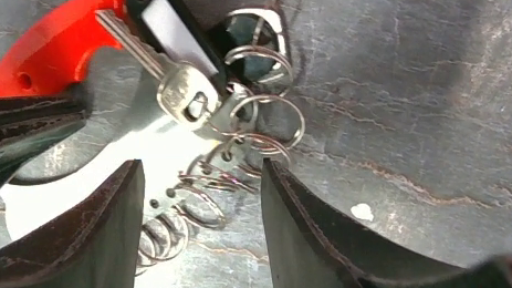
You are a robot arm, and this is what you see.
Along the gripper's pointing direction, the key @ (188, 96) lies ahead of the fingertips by 2.3 cm.
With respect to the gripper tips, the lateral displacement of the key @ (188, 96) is 0.4 cm to the left.
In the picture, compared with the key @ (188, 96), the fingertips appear lower.
